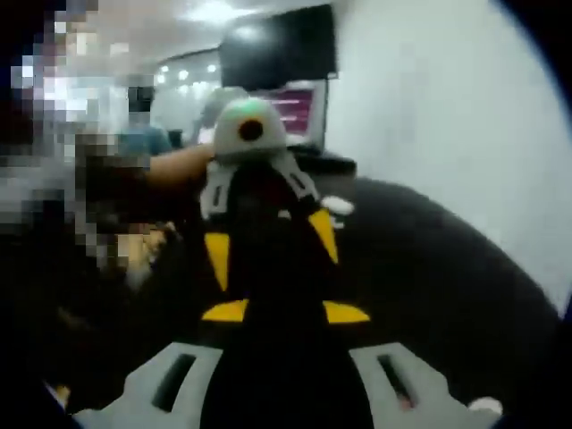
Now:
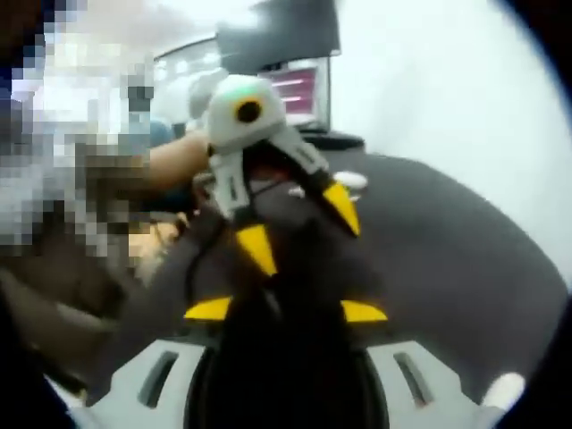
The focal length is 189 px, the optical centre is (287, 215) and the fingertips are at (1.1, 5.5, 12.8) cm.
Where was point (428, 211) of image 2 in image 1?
[410, 239]
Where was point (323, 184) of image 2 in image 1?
[309, 210]
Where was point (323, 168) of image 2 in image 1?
[312, 195]
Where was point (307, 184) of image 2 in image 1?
[295, 209]
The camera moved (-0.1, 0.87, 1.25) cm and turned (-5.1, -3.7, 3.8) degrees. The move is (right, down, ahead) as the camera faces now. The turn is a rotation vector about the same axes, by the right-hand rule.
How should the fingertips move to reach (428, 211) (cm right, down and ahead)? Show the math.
Match in image 1: (410, 239)
Lens distortion: too large to triangulate
Estimated depth ≈ 24.7 cm
Right of the camera ≈ 23.2 cm
Down from the camera ≈ -0.7 cm
From the fingertips = (right, down, depth) − fingertips = (23.2, -0.7, 24.7) − (1.1, 5.5, 12.8) = (22.1, -6.2, 11.9) cm
Between the fingers? no
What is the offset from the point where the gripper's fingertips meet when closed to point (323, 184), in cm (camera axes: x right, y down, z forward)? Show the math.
Match in image 1: (309, 210)
Lens distortion: small
Without the rotation = (309, 210) rotated by (5.1, 3.7, -3.8) degrees = (321, 191)
Disparity in y = 191 − 184 = 7 px, too small to triangulate
Estimated depth ≈ 16.5 cm
Right of the camera = (x − centre x) × depth ÷ focal length = (323 − 287) × 16.5 ÷ 189 = 3.1 cm
Down from the camera = (y − centre y) × depth ÷ focal length = (184 − 215) × 16.5 ÷ 189 = -2.7 cm
From the fingertips = (right, down, depth) − fingertips = (3.1, -2.7, 16.5) − (1.1, 5.5, 12.8) = (2.0, -8.2, 3.7) cm
Between the fingers? no
